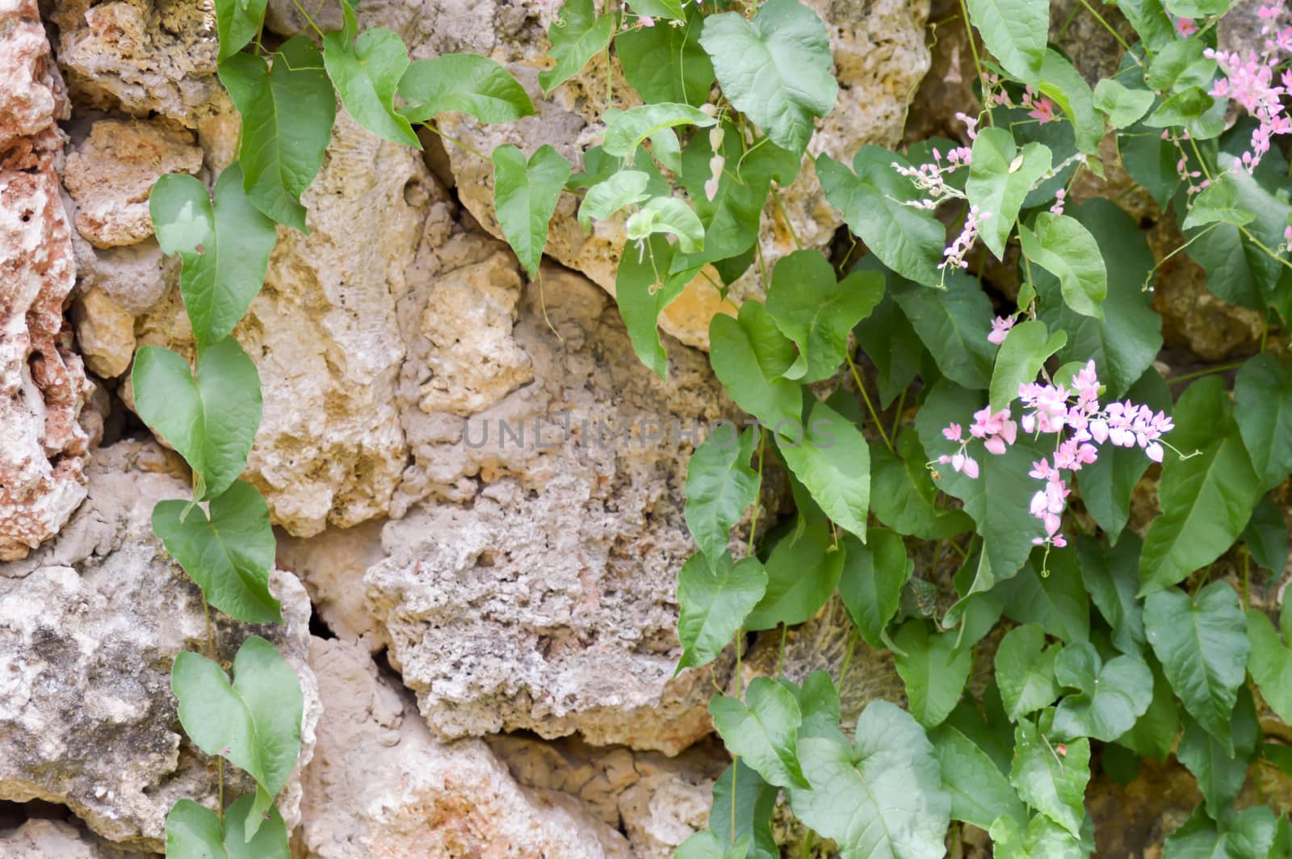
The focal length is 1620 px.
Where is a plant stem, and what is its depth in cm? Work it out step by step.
Position in the image: (869, 402)
Opposite edges: (845, 352), (893, 452)
Size in pixels = √((893 − 845)² + (452 − 352)²) = 111 px
Physical size ≈ 6.1 cm
Depth = focal length × physical size / size in pixels = 1620 × 6.1 / 111 = 89.0 cm
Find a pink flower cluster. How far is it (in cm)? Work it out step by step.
Position in the image: (1072, 438)
Opposite edges: (938, 462), (1168, 417)
Size in pixels = √((1168 − 938)² + (462 − 417)²) = 234 px
Physical size ≈ 11.5 cm
Depth = focal length × physical size / size in pixels = 1620 × 11.5 / 234 = 79.6 cm
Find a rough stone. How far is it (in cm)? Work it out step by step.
Position in the image: (547, 533)
Opposite edges: (547, 269), (547, 734)
Size in pixels = 734 − 269 = 465 px
Physical size ≈ 25.3 cm
Depth = focal length × physical size / size in pixels = 1620 × 25.3 / 465 = 88.1 cm
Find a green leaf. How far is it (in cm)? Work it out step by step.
Position in the image: (1199, 490)
Opposite edges: (1173, 583), (1222, 381)
Size in pixels = √((1222 − 1173)² + (583 − 381)²) = 208 px
Physical size ≈ 11.2 cm
Depth = focal length × physical size / size in pixels = 1620 × 11.2 / 208 = 87.2 cm
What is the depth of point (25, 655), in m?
0.78
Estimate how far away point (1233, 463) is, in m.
0.87
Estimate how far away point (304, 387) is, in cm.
85.3
